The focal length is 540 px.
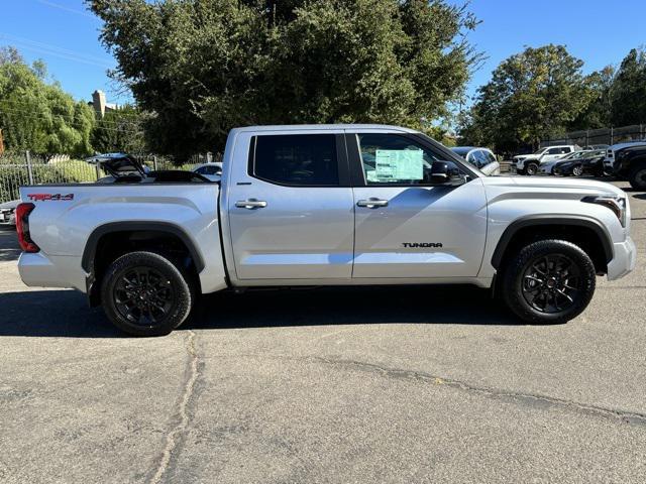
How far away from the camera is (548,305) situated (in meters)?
5.15

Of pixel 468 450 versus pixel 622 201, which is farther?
pixel 622 201

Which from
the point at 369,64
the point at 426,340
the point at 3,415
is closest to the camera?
the point at 3,415

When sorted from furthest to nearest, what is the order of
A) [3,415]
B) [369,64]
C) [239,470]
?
1. [369,64]
2. [3,415]
3. [239,470]

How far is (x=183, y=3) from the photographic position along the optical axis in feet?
31.1

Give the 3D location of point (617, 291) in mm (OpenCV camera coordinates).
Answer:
(3440, 584, 6273)

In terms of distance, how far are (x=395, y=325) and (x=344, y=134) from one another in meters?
1.92

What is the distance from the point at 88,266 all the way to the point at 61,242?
332 millimetres

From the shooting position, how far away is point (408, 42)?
10367mm

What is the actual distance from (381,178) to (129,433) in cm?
302

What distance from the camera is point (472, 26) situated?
11492mm

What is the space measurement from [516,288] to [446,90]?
25.1 feet

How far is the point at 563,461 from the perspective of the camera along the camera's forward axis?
116 inches

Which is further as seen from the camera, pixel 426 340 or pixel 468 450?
pixel 426 340

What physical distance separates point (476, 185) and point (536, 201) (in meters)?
0.56

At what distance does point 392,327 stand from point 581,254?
189 cm

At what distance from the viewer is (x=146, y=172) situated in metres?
6.66

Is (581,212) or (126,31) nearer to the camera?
(581,212)

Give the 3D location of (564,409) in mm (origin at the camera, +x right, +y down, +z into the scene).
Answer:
(1580, 1099, 3508)

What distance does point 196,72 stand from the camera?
9148mm

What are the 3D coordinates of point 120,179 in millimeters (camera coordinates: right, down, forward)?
(-2253, -691, 5973)

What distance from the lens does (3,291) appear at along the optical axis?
23.7 feet

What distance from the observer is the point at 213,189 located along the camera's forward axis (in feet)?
16.3
